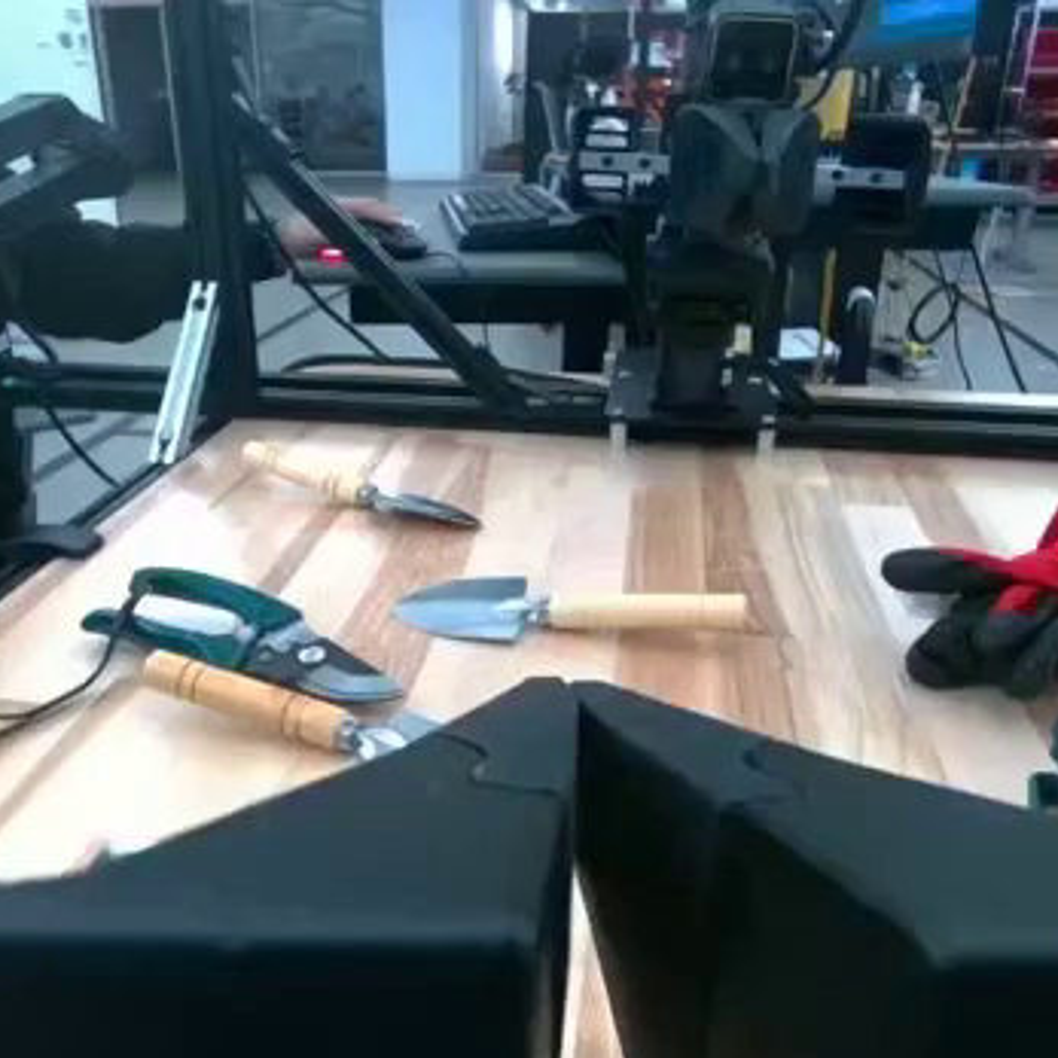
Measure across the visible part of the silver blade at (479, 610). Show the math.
Physical span ≈ 6.9 cm
Edges: (394, 615), (531, 608)
Span in pixels = sqrt((531 - 394)^2 + (615 - 608)^2) = 137 px
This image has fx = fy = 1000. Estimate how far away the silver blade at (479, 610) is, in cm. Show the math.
Distance = focal length * physical span / span in pixels = 1000 * 6.9 / 137 = 50.4 cm
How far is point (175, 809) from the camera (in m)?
0.365
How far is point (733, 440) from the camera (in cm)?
73.1
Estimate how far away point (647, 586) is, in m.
0.529
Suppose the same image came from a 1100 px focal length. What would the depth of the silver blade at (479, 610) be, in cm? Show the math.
Distance = focal length * physical span / span in pixels = 1100 * 6.9 / 137 = 55.4 cm
